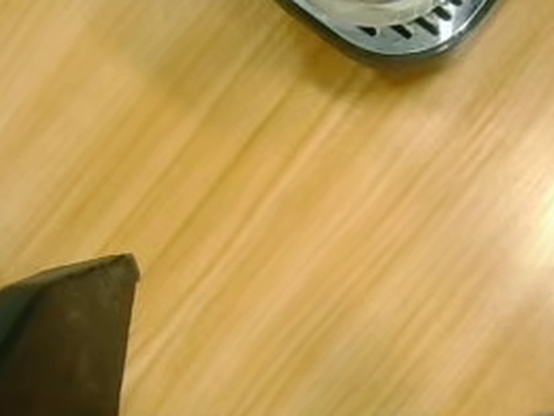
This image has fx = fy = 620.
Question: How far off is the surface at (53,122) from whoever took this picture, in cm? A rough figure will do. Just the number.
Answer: 24

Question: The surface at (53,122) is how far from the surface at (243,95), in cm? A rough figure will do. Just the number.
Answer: 7

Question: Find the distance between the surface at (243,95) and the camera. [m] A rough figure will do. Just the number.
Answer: 0.23

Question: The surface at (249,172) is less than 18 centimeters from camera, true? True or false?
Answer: False

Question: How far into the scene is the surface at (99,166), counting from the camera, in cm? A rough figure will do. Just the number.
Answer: 24

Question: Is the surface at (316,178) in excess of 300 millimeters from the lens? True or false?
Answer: False

